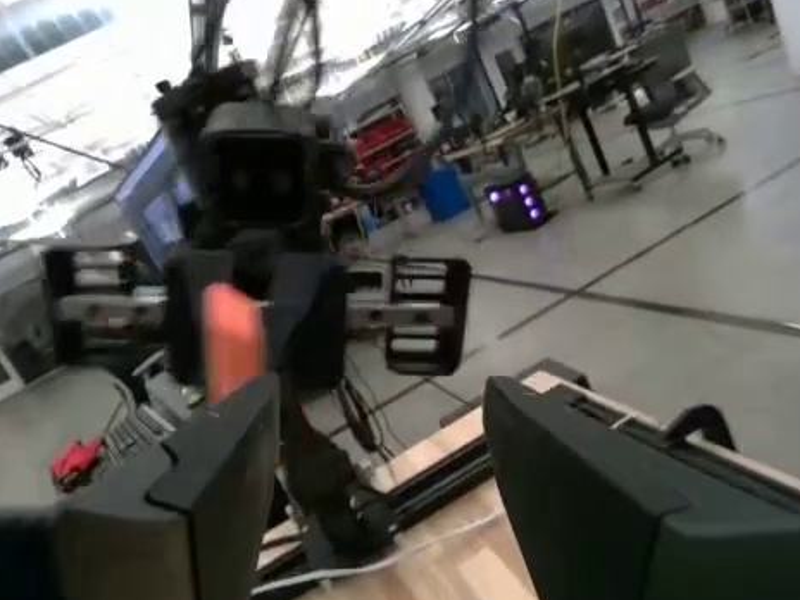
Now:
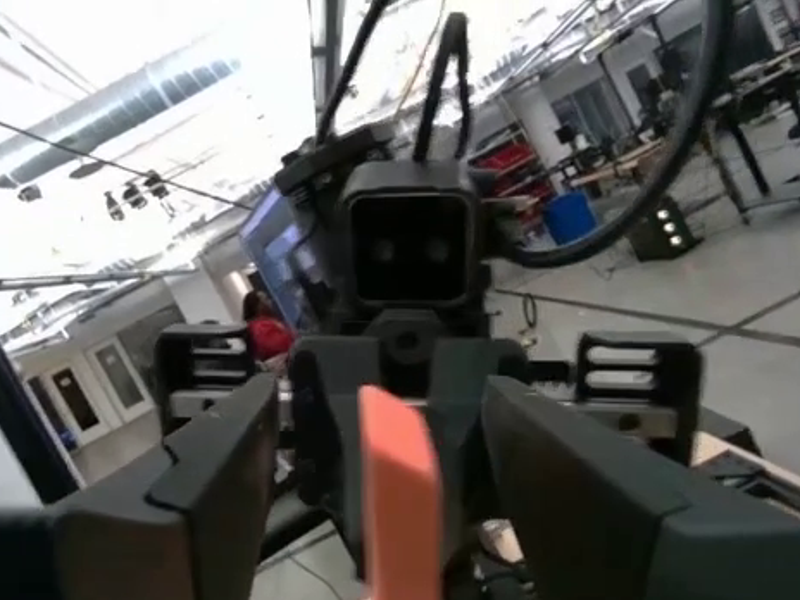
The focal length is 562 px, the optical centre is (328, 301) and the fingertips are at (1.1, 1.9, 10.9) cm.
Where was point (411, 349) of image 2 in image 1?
[260, 261]
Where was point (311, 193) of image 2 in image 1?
[185, 120]
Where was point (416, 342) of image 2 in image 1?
[264, 256]
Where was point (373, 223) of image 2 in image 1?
[232, 156]
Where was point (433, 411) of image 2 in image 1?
[274, 309]
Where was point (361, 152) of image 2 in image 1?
[233, 85]
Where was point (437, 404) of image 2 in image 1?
[277, 304]
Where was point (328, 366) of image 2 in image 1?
[193, 273]
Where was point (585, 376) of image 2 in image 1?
[395, 284]
